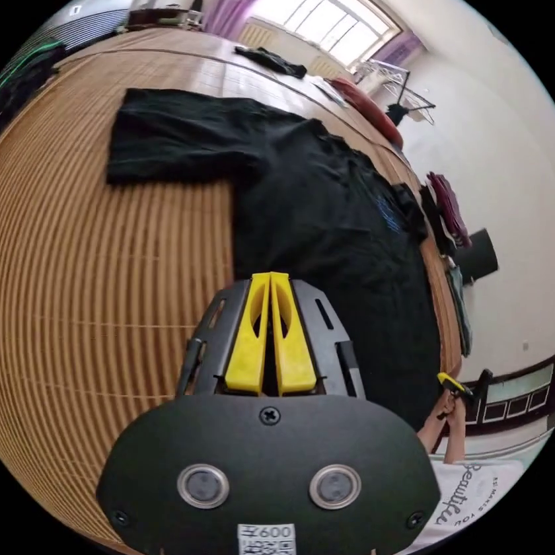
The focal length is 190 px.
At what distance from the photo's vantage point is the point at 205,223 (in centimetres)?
20.7

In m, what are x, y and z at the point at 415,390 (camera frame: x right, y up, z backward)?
(0.343, -0.278, -0.338)

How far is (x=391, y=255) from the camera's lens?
1.328ft

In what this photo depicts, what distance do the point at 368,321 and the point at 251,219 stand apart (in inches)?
9.92

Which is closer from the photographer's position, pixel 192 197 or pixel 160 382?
pixel 160 382

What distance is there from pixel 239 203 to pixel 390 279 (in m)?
0.348

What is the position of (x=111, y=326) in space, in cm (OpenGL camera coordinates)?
(-15.1, -4.6, -12.5)

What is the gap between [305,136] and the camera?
0.366 metres

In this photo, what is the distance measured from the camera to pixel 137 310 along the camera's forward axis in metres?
0.143

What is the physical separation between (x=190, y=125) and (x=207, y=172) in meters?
0.096

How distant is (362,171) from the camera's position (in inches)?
18.34

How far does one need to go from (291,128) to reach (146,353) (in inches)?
18.86

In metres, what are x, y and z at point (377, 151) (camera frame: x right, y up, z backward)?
(0.472, 0.577, -0.674)

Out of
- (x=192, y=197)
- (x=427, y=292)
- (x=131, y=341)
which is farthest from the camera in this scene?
(x=427, y=292)

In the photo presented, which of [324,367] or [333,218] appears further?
[333,218]

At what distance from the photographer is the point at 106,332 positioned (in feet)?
0.396

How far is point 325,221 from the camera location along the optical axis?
30.2 centimetres

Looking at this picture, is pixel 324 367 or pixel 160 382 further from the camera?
pixel 160 382

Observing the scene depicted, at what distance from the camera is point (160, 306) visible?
158 millimetres

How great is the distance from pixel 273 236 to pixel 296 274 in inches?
2.32

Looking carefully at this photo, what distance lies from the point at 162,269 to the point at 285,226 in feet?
0.548

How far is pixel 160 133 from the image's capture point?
0.181 meters

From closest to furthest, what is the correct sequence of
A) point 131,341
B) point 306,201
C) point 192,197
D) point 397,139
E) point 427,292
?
point 131,341
point 192,197
point 306,201
point 427,292
point 397,139
